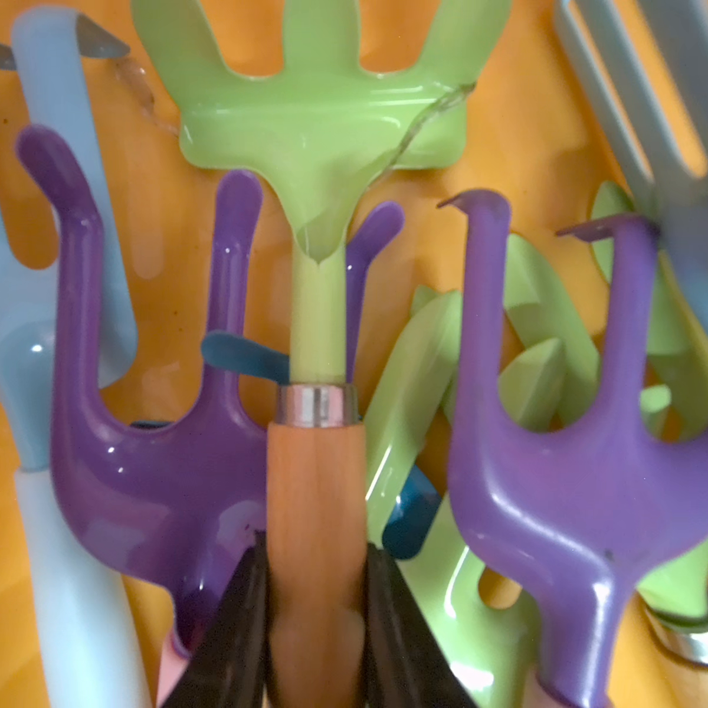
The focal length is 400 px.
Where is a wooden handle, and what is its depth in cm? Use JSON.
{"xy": [317, 458], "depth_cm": 7.9}
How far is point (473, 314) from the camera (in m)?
0.084
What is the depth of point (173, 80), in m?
0.093
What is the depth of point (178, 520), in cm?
9.4
